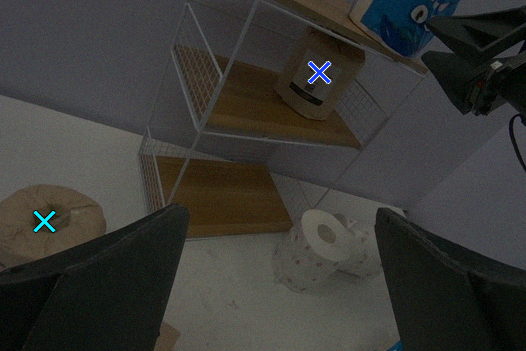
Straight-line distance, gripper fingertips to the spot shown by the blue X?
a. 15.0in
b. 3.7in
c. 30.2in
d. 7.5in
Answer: a
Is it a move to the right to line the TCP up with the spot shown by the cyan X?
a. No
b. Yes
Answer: a
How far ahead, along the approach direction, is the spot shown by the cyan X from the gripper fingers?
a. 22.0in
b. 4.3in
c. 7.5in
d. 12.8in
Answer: b
